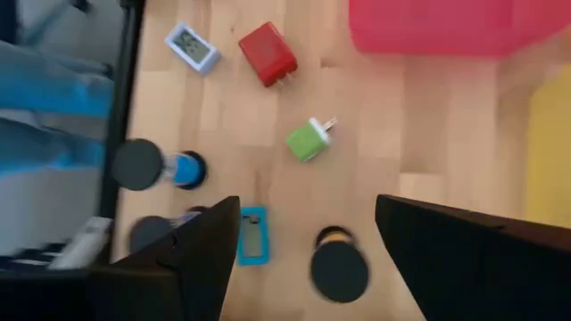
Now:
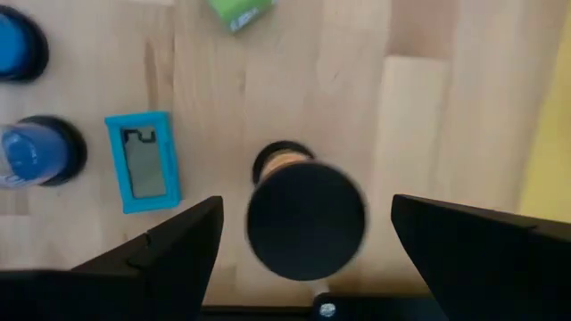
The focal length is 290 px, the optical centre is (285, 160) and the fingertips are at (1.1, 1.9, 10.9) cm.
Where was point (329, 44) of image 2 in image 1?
[362, 166]
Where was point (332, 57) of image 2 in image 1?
[364, 174]
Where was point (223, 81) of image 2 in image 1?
[298, 189]
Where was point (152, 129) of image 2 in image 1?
[256, 216]
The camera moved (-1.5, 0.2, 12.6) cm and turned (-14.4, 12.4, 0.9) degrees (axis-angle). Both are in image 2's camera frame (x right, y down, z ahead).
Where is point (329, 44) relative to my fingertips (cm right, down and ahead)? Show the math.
Match in image 1: (362, 166)
Lens distortion: small
With the camera's turn undone = (362, 166) rotated by (14.4, -12.4, -0.9) degrees = (298, 92)
Parallax in y = 92 - 44 = 48 px
Pixels from centre = 92 - 160 = -68 px
Depth = (focal length × move down - pixels from centre × move ahead) / parallax = (290 × 0.2 - (-68) × 12.6) / 48 = (58 - (-856.8)) / 48 = 914.8 / 48 = 19.1 cm
Right of the camera = (x - centre x) × depth / focal length = (329 - 285) × 19.1 / 290 = 2.9 cm
Down from the camera = (y - centre y) × depth / focal length = (44 - 160) × 19.1 / 290 = -7.6 cm
Offset = (right, down, depth) - fingertips = (2.9, -7.6, 19.1) - (1.1, 1.9, 10.9) = (1.8, -9.5, 8.2) cm
Between the fingers? no
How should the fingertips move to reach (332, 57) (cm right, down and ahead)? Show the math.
Match in image 1: (364, 174)
Lens distortion: small
With the camera's turn undone = (364, 174) rotated by (14.4, -12.4, -0.9) degrees = (300, 100)
Parallax in y = 100 - 57 = 43 px
Pixels from centre = 100 - 160 = -60 px
Depth = (focal length × move down - pixels from centre × move ahead) / parallax = (290 × 0.2 - (-60) × 12.6) / 43 = (58 - (-756)) / 43 = 814 / 43 = 18.9 cm
Right of the camera = (x - centre x) × depth / focal length = (332 - 285) × 18.9 / 290 = 3.1 cm
Down from the camera = (y - centre y) × depth / focal length = (57 - 160) × 18.9 / 290 = -6.7 cm
Offset = (right, down, depth) - fingertips = (3.1, -6.7, 18.9) - (1.1, 1.9, 10.9) = (2.0, -8.6, 8.0) cm
Between the fingers? no
